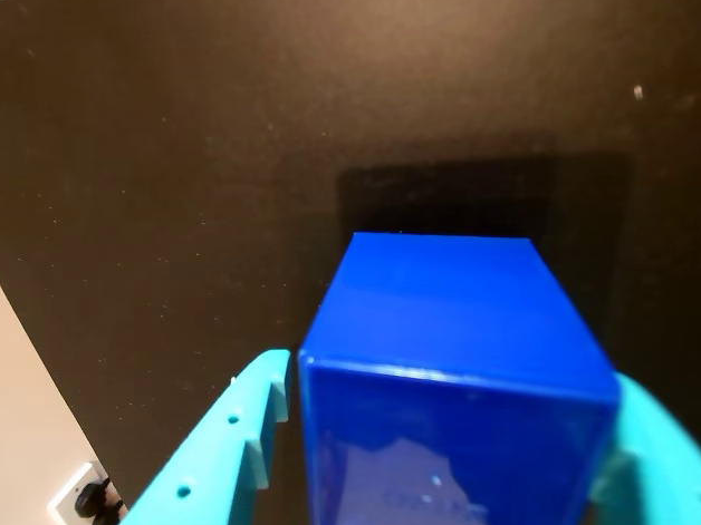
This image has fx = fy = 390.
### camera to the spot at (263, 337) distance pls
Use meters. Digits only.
0.171

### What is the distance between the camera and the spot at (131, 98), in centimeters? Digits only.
13.4

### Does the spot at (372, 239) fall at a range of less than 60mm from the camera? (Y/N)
N

